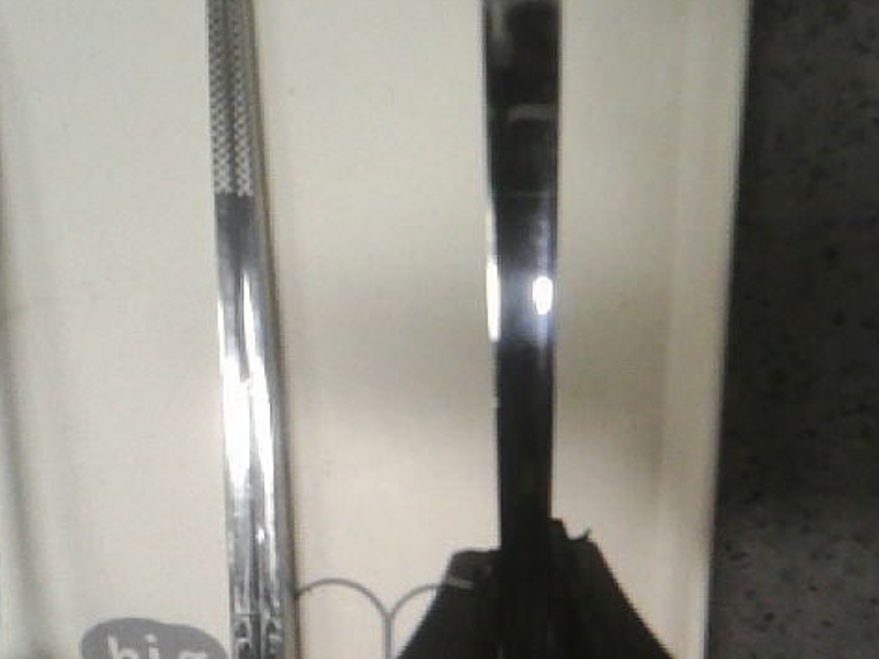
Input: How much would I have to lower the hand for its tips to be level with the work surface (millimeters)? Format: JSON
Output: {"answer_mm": 67}
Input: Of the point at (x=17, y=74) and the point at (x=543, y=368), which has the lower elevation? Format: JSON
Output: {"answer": "point at (x=17, y=74)"}
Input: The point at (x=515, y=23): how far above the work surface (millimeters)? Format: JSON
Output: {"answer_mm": 96}
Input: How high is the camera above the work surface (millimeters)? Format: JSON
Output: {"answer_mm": 175}
